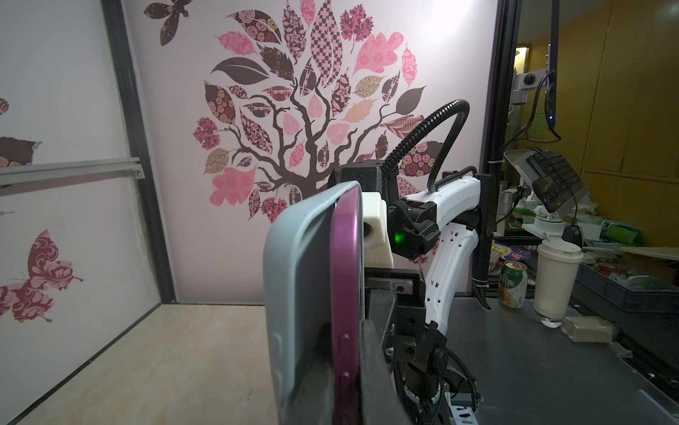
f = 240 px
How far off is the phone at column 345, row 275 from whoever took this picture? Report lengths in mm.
It's about 61 mm away.
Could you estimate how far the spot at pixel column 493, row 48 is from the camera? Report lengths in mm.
Depth: 613 mm.
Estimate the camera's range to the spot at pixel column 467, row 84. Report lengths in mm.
The camera is 636 mm from the spot at pixel column 467, row 84.
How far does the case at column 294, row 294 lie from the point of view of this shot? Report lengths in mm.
That's 62 mm.
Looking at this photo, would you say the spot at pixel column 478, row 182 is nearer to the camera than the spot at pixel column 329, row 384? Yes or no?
no
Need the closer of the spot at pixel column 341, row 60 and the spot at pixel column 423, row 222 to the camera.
The spot at pixel column 423, row 222 is closer.
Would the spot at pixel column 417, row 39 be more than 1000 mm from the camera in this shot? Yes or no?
no
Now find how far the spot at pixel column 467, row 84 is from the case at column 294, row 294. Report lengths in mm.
Estimated: 740 mm.
